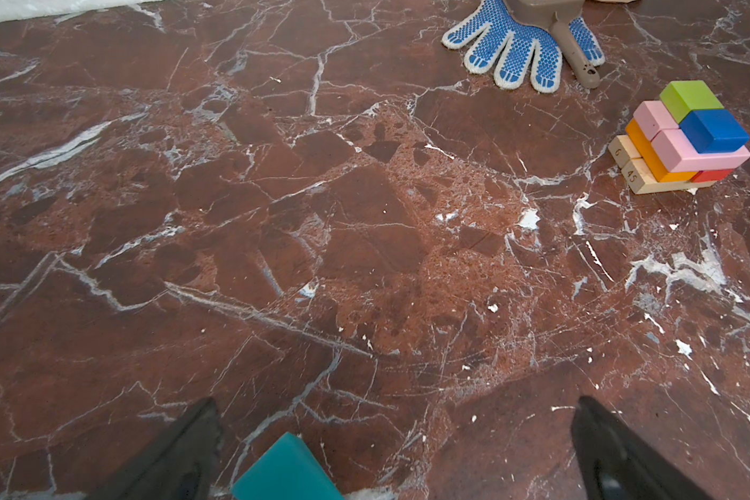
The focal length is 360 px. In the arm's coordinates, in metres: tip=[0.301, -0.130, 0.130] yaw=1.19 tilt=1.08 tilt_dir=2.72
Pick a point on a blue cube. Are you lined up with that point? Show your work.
Blue cube: pixel (711, 128)
Spot straight below the gripper: (377, 451)
Gap right in the picture ≈ 0.240 m
Gap up in the picture ≈ 0.183 m
Picture right, in the arm's axes = (cos(yaw), sin(yaw)) = (cos(1.19), sin(1.19)) = (0.372, 0.928)
Picture up, in the arm's axes = (-sin(yaw), cos(yaw)) = (-0.928, 0.372)
Move = gap right × picture right + gap up × picture up = 0.240 × (0.372, 0.928) + 0.183 × (-0.928, 0.372) = (-0.081, 0.291) m
Goal = tip + move = (0.301, -0.130) + (-0.081, 0.291) = (0.220, 0.161) m
Length of the move = √((-0.081)² + 0.291²) = 0.302 m
Lined up (within 0.02 m)? 0.302 ≥ 0.02, so no
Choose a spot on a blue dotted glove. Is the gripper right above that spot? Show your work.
Blue dotted glove: pixel (509, 39)
Spot straight below the gripper: (377, 451)
Gap right in the picture ≈ 0.137 m
Gap up in the picture ≈ 0.357 m
Picture right, in the arm's axes = (cos(yaw), sin(yaw)) = (cos(1.19), sin(1.19)) = (0.372, 0.928)
Picture up, in the arm's axes = (-sin(yaw), cos(yaw)) = (-0.928, 0.372)
Move = gap right × picture right + gap up × picture up = 0.137 × (0.372, 0.928) + 0.357 × (-0.928, 0.372) = (-0.280, 0.260) m
Goal = tip + move = (0.301, -0.130) + (-0.280, 0.260) = (0.021, 0.130) m
Length of the move = √((-0.280)² + 0.260²) = 0.382 m
Lined up (within 0.02 m)? 0.382 ≥ 0.02, so no
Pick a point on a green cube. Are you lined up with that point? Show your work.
Green cube: pixel (686, 97)
Spot straight below the gripper: (377, 451)
Gap right in the picture ≈ 0.235 m
Gap up in the picture ≈ 0.215 m
Picture right, in the arm's axes = (cos(yaw), sin(yaw)) = (cos(1.19), sin(1.19)) = (0.372, 0.928)
Picture up, in the arm's axes = (-sin(yaw), cos(yaw)) = (-0.928, 0.372)
Move = gap right × picture right + gap up × picture up = 0.235 × (0.372, 0.928) + 0.215 × (-0.928, 0.372) = (-0.112, 0.298) m
Goal = tip + move = (0.301, -0.130) + (-0.112, 0.298) = (0.189, 0.168) m
Length of the move = √((-0.112)² + 0.298²) = 0.318 m
Lined up (within 0.02 m)? 0.318 ≥ 0.02, so no
